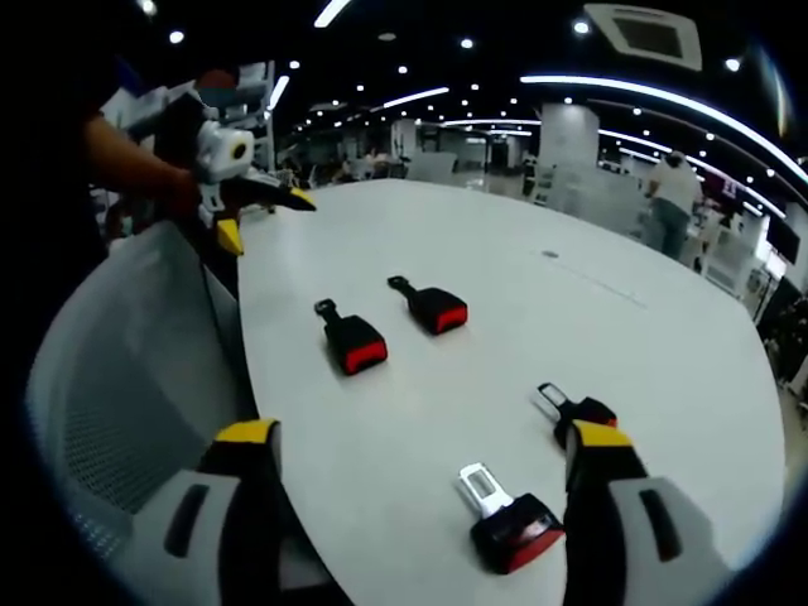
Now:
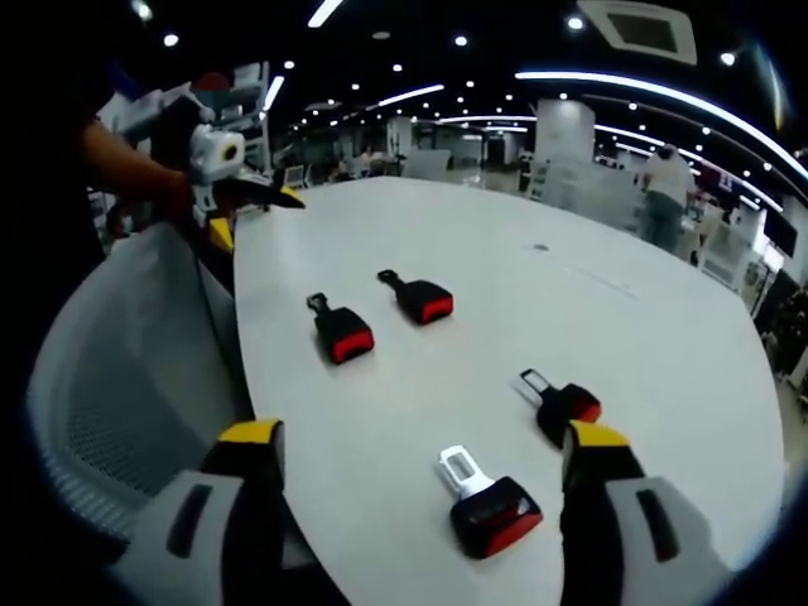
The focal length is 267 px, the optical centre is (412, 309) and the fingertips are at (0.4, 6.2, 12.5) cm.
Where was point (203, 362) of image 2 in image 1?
[206, 364]
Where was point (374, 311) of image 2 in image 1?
[386, 319]
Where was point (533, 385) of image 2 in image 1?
[551, 399]
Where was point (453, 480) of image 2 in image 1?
[474, 498]
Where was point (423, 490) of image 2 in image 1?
[442, 508]
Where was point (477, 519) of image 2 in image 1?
[499, 536]
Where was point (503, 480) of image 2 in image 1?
[524, 497]
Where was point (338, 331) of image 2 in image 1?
[350, 340]
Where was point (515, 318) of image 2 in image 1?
[529, 328]
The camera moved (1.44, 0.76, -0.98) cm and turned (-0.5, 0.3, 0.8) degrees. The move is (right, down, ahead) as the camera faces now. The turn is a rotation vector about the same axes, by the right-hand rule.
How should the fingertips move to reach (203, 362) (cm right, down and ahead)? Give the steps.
In image 1: (206, 364)
Lens distortion: too large to triangulate
Depth by eye ≈ 21.8 cm
Right of the camera ≈ -22.5 cm
Down from the camera ≈ 5.8 cm
From the fingertips = (right, down, depth) − fingertips = (-22.5, 5.8, 21.8) − (0.4, 6.2, 12.5) = (-22.9, -0.4, 9.3) cm
If I closed now, would that point be between the fingertips? no
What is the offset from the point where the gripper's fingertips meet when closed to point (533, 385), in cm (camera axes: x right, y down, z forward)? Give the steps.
In image 1: (551, 399)
Lens distortion: too large to triangulate
Depth by eye ≈ 21.9 cm
Right of the camera ≈ 11.1 cm
Down from the camera ≈ 7.0 cm
From the fingertips = (right, down, depth) − fingertips = (11.1, 7.0, 21.9) − (0.4, 6.2, 12.5) = (10.7, 0.8, 9.4) cm
If I closed now, would that point be between the fingertips? no
